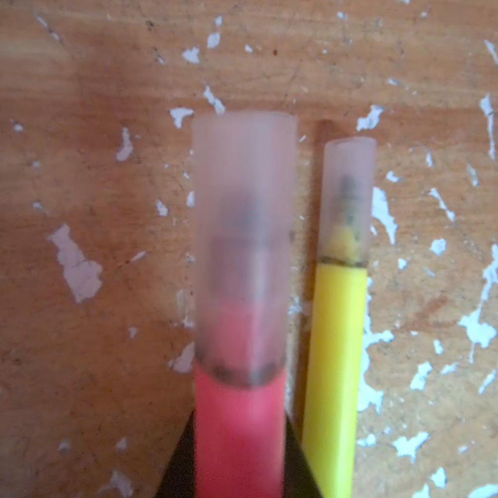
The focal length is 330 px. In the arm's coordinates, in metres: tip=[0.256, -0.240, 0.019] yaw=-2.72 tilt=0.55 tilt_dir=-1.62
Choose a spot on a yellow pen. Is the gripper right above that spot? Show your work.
Yellow pen: at (333, 381)
Spot straight below the gripper: (221, 411)
Error right in the picture ≈ 0.030 m
Error up in the picture ≈ 0.011 m
Picture right, in the arm's axes = (cos(yaw), sin(yaw)) = (cos(-2.72), sin(-2.72)) = (-0.912, -0.409)
Picture up, in the arm's axes = (-sin(yaw), cos(yaw)) = (0.409, -0.912)
Move = error right × picture right + error up × picture up = 0.030 × (-0.912, -0.409) + 0.011 × (0.409, -0.912) = (-0.023, -0.022) m
New position = tip + move = (0.256, -0.240) + (-0.023, -0.022) = (0.233, -0.262) m
Distance to move = √((-0.023)² + (-0.022)²) = 0.032 m
Lined up (within 0.02 m)? 0.032 ≥ 0.02, so no
